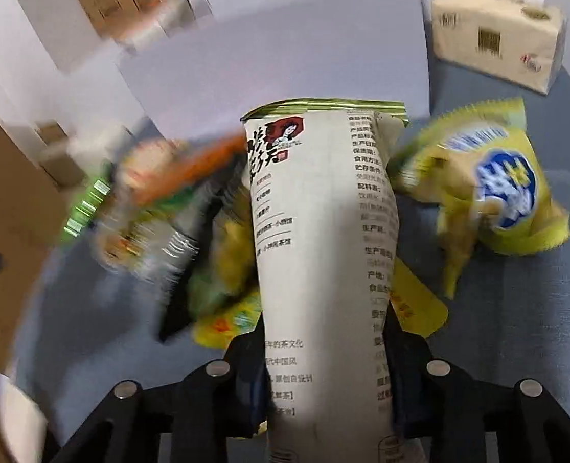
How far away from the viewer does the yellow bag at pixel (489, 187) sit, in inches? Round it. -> I'd say 4 in.
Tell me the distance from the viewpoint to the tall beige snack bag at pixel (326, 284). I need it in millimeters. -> Looks like 85 mm.
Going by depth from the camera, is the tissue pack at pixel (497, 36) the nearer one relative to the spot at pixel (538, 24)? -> No.
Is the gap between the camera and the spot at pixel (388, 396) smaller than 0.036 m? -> No.
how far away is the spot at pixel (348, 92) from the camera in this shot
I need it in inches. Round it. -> Depth: 9 in.
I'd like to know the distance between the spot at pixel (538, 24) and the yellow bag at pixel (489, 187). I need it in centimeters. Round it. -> Close to 21 cm.
